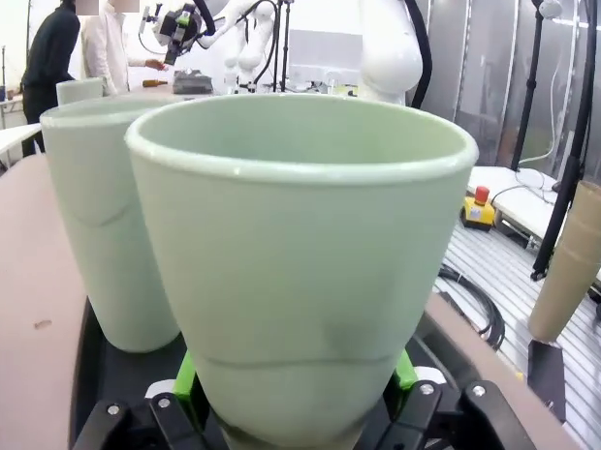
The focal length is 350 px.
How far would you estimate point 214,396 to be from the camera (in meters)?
0.09

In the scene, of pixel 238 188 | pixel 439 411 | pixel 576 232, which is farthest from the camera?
pixel 576 232

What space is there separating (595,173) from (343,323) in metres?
2.75

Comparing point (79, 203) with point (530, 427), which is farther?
point (530, 427)

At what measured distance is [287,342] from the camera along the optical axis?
68mm

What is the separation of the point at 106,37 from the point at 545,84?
330.6cm

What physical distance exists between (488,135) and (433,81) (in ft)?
3.35

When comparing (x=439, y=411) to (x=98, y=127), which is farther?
(x=98, y=127)

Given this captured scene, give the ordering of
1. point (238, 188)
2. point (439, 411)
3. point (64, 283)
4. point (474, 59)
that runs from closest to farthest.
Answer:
point (238, 188)
point (439, 411)
point (64, 283)
point (474, 59)

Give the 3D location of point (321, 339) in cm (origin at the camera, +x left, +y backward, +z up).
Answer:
(-0.4, -6.8, -2.3)

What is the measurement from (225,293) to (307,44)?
2541 millimetres

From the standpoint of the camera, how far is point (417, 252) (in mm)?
62

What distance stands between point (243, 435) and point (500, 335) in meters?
0.49

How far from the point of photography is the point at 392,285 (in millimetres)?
64

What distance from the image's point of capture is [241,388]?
0.267ft

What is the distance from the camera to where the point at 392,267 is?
60 mm

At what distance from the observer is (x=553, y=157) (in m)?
2.32

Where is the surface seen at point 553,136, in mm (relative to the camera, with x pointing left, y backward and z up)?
(-2051, -2252, 722)

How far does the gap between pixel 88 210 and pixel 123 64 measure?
2.28 metres

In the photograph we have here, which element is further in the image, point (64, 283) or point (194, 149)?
point (64, 283)

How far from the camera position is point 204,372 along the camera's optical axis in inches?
3.43

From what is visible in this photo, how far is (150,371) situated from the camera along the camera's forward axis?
20.3 cm

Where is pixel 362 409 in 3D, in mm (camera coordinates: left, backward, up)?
(-19, -95, -56)
